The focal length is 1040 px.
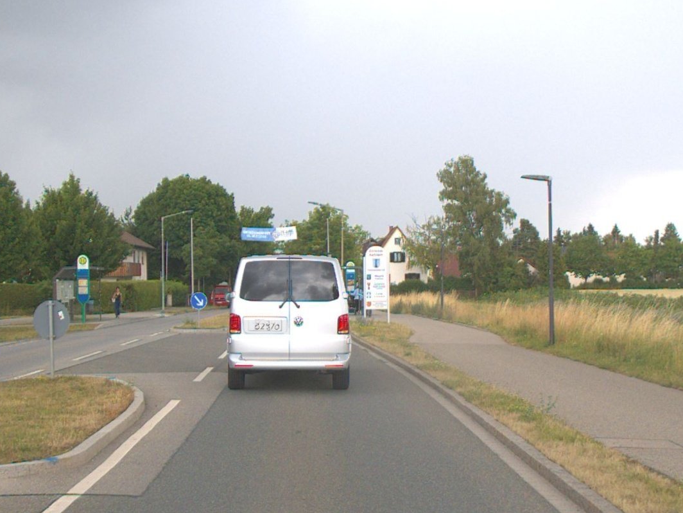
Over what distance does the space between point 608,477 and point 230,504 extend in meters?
2.88

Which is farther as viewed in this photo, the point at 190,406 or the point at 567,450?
the point at 190,406

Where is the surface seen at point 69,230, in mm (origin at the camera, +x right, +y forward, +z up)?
(-13827, 52358, 1254)

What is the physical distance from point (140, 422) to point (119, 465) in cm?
279

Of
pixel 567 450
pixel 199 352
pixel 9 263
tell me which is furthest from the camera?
pixel 9 263

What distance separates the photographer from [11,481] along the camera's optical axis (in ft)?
27.1

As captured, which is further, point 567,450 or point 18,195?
point 18,195

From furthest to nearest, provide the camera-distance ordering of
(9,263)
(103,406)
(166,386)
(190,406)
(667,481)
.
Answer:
(9,263) > (166,386) > (190,406) > (103,406) > (667,481)

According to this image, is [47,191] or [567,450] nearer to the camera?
[567,450]

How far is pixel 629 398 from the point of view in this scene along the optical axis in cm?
1445

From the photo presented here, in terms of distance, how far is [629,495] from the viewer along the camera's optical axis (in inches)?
291

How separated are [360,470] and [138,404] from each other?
480cm

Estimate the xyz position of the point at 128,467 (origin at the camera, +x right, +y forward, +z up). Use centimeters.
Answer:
(-185, 887, -174)

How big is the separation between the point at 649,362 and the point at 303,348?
7876 mm

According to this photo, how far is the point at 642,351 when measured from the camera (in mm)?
20907

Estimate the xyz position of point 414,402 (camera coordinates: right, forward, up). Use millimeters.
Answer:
(994, 14042, -1880)

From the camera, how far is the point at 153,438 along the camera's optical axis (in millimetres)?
10452

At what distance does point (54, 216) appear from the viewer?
5266cm

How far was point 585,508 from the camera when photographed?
291 inches

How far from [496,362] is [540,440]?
457 inches

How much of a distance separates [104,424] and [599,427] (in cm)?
531

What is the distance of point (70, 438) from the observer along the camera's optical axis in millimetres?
9821

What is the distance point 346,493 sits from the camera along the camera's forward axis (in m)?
7.77
